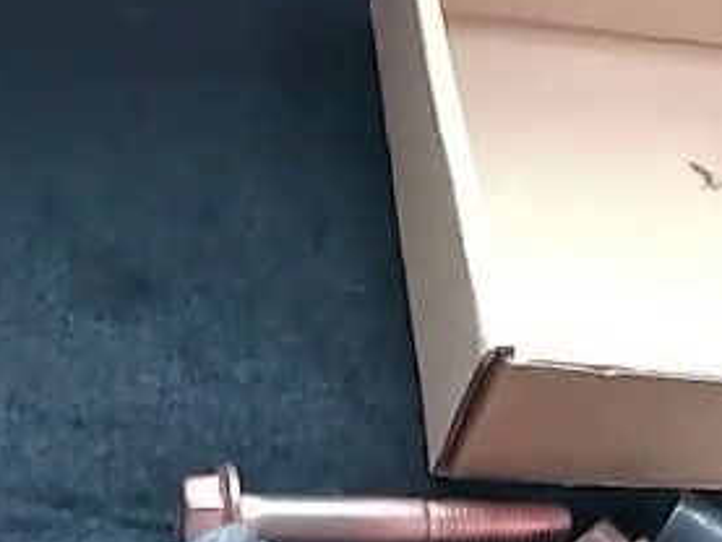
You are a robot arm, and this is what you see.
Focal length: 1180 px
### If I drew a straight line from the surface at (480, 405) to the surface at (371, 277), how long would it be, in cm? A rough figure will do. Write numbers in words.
six centimetres

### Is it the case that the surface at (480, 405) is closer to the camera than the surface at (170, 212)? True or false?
true

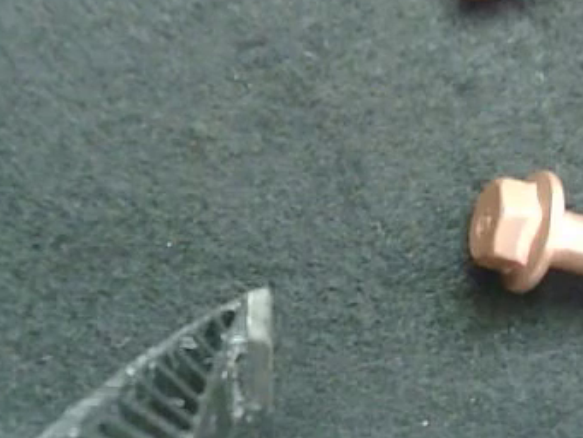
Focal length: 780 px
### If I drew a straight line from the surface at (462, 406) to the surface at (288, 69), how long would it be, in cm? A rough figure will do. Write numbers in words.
seven centimetres

